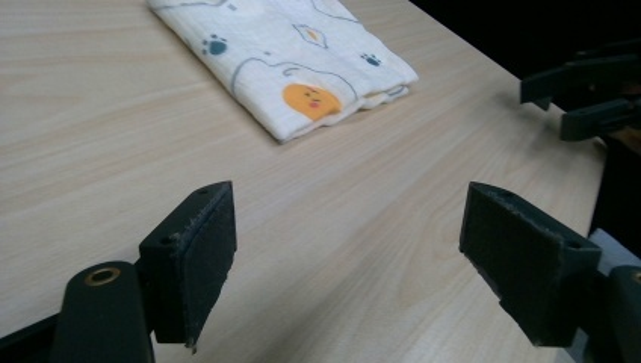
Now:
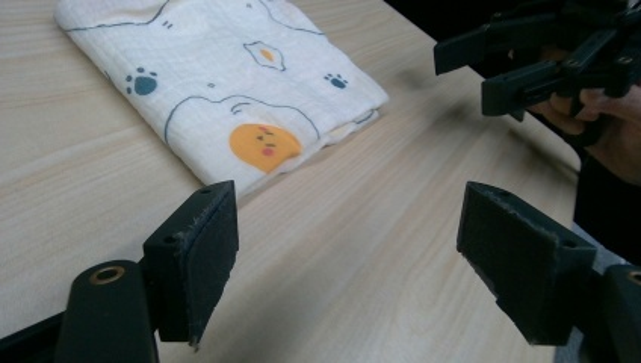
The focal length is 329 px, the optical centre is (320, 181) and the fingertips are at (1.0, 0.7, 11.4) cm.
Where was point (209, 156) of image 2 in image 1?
[267, 102]
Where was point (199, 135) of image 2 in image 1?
[259, 86]
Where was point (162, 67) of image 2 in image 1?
[230, 36]
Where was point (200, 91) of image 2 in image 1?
[259, 55]
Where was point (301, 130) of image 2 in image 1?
[341, 92]
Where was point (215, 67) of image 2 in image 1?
[270, 40]
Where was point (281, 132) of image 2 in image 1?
[325, 92]
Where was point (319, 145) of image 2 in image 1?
[357, 106]
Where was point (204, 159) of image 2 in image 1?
[263, 103]
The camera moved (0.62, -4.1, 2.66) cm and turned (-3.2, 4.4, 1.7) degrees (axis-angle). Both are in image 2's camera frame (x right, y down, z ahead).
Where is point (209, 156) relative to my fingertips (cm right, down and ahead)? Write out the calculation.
Same point in image 1: (267, 102)
Lens distortion: small
With the camera's turn undone = (267, 102) rotated by (3.2, -4.4, -1.7) degrees = (237, 83)
Shift in y = 83 - 156 = -73 px
Pixels from centre = 83 - 181 = -98 px
Depth = (focal length * move down - pixels from centre * move ahead) / shift = (329 * (-4.1) - (-98) * 2.66) / (-73) = (-1348.9 - (-260.68)) / (-73) = -1088.22 / (-73) = 14.9 cm
Right of the camera = (x - centre x) * depth / focal length = (209 - 320) * 14.9 / 329 = -5.0 cm
Down from the camera = (y - centre y) * depth / focal length = (156 - 181) * 14.9 / 329 = -1.1 cm
Offset = (right, down, depth) - fingertips = (-5.0, -1.1, 14.9) - (1.0, 0.7, 11.4) = (-6.0, -1.8, 3.5) cm
Would the fingertips close on that exact spot? no
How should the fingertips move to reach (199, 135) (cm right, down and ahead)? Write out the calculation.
Same point in image 1: (259, 86)
Lens distortion: small
With the camera's turn undone = (259, 86) rotated by (3.2, -4.4, -1.7) degrees = (228, 66)
Shift in y = 66 - 135 = -69 px
Pixels from centre = 66 - 181 = -115 px
Depth = (focal length * move down - pixels from centre * move ahead) / shift = (329 * (-4.1) - (-115) * 2.66) / (-69) = (-1348.9 - (-305.9)) / (-69) = -1043 / (-69) = 15.1 cm
Right of the camera = (x - centre x) * depth / focal length = (199 - 320) * 15.1 / 329 = -5.6 cm
Down from the camera = (y - centre y) * depth / focal length = (135 - 181) * 15.1 / 329 = -2.1 cm
Offset = (right, down, depth) - fingertips = (-5.6, -2.1, 15.1) - (1.0, 0.7, 11.4) = (-6.6, -2.8, 3.7) cm
Would the fingertips close on that exact spot? no
